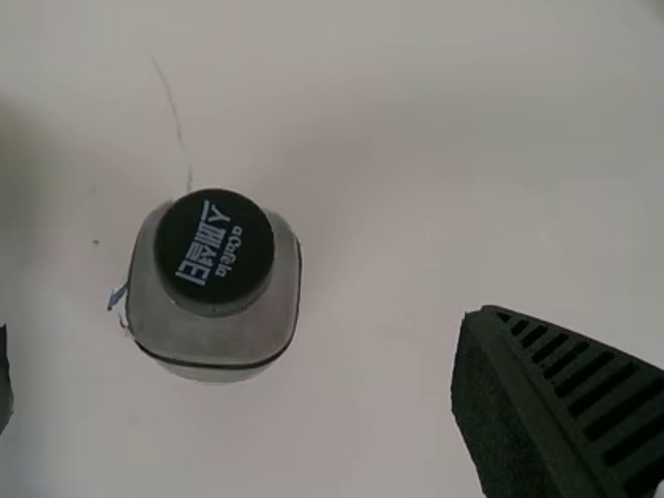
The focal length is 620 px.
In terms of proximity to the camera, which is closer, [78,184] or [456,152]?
[78,184]

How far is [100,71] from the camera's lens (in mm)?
378

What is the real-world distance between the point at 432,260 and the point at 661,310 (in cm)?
14.7

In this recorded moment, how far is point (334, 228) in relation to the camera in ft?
1.235

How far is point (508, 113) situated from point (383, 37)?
9.6 cm

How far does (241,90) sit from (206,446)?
218mm

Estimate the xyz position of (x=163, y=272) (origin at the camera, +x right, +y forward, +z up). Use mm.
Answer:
(-52, 187, -7)

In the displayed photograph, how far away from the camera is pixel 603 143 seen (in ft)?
1.393

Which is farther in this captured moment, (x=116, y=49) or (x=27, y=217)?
(x=116, y=49)

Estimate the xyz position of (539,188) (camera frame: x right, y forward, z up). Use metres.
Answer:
(0.131, 0.407, 0.038)

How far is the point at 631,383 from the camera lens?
9.0 cm

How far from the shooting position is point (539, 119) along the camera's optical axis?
0.422 meters

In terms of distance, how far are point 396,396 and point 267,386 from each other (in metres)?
0.074

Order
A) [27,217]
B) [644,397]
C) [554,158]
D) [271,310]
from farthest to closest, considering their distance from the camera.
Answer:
1. [554,158]
2. [27,217]
3. [271,310]
4. [644,397]

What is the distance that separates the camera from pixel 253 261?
192 millimetres

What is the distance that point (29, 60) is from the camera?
373mm

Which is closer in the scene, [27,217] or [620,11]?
[27,217]

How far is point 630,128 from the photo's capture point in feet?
1.414

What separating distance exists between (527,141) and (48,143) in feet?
0.992

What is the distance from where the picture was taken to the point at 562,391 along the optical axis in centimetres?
9.4

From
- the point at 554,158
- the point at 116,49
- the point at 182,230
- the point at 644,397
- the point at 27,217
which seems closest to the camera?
the point at 644,397

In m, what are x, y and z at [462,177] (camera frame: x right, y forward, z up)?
(0.081, 0.400, 0.044)

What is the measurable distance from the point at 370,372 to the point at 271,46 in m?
0.217
